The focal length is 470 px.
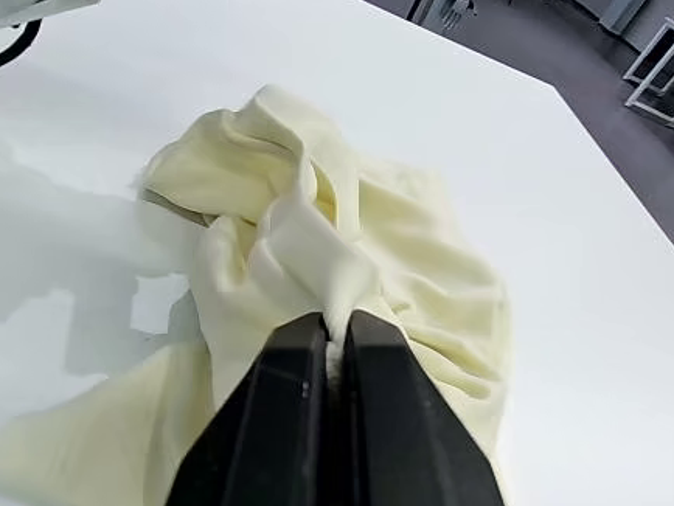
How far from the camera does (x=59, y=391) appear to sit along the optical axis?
17.0 cm

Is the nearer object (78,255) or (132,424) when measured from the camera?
(132,424)

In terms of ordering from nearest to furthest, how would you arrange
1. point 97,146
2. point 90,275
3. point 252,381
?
point 252,381, point 90,275, point 97,146

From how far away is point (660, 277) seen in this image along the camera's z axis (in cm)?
43.2

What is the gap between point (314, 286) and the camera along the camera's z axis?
4.30 inches

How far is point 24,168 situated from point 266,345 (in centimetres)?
23.1

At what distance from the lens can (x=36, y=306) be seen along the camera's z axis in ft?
0.632

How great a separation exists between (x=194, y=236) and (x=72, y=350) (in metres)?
0.090

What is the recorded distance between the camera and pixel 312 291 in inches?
4.31

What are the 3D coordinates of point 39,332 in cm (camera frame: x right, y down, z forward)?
(-11.7, 3.2, 18.5)

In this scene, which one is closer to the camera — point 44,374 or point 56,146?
point 44,374

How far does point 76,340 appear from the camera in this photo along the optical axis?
0.618ft

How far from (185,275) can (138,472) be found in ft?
0.337

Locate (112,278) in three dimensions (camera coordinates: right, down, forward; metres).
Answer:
(-0.103, 0.012, 0.218)

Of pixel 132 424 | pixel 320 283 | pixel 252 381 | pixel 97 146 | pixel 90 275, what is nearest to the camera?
pixel 252 381

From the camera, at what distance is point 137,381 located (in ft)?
0.561

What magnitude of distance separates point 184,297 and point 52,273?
0.182 feet

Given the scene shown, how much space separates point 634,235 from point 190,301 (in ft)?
1.485

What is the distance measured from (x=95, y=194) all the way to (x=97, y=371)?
0.110m

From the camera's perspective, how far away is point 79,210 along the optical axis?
241mm

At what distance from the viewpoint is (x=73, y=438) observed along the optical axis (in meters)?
0.154

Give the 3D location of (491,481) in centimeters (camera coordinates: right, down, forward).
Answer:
(2.0, 3.0, 5.8)
